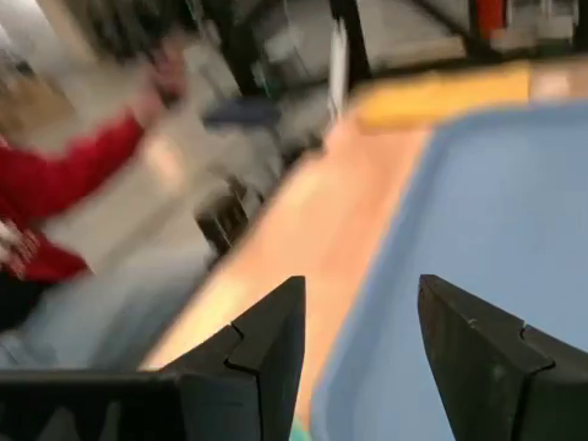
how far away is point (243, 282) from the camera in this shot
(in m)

0.379 m

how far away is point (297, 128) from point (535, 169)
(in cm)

226.1 cm

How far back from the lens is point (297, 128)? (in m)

2.553 m

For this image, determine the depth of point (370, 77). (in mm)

696 mm

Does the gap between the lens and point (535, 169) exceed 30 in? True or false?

false

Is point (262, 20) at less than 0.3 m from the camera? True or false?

false

